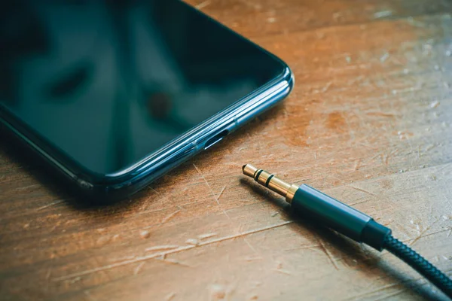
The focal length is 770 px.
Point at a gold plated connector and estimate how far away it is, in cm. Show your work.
Location: (270, 181)
Edges: (242, 167), (294, 194)
Size in pixels = √((294 - 242)² + (194 - 167)²) = 59 px
Actual size ≈ 1.5 cm
Distance from the camera = focal length × actual size / size in pixels = 770 × 1.5 / 59 = 19.6 cm
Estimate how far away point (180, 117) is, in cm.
19.7
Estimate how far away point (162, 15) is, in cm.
22.7
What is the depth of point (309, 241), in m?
0.18
